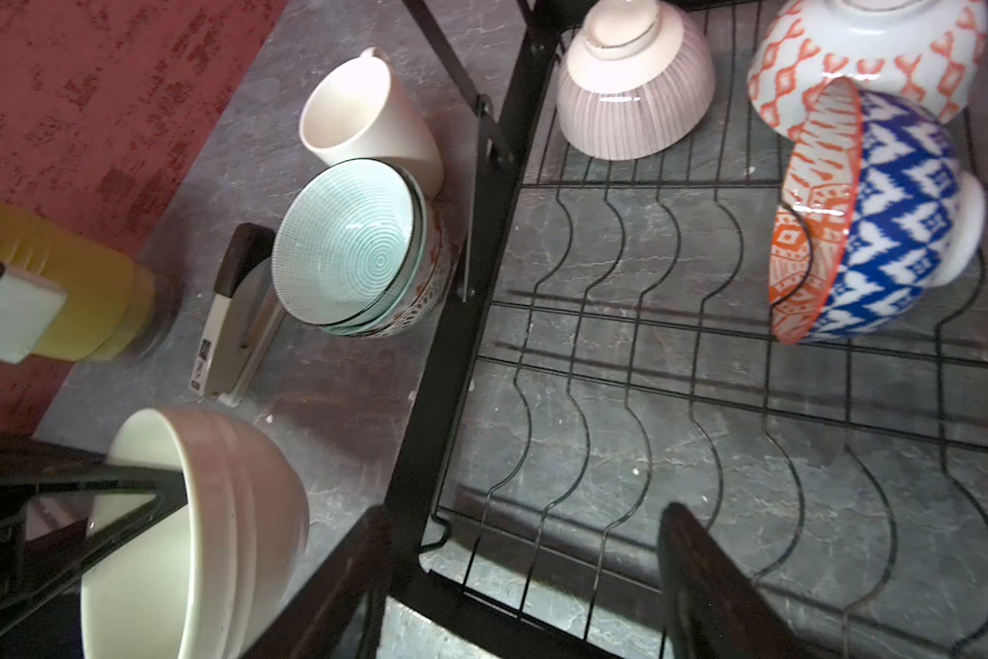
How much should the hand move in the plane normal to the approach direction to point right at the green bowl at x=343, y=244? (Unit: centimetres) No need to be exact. left: 13, down: 4
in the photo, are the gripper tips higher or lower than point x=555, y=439 lower
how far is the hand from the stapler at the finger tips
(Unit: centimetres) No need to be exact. 38
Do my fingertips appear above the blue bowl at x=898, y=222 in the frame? no
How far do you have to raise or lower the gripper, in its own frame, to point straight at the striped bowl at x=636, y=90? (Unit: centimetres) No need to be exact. up: 7
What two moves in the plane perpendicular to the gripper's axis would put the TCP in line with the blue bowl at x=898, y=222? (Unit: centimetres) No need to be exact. right: 14, up: 4
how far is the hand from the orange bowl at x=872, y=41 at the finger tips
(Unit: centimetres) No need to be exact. 28
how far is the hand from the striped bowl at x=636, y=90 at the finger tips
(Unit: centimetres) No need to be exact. 26
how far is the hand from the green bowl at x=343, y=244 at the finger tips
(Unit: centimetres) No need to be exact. 29
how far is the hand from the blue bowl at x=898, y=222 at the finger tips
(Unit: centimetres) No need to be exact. 17
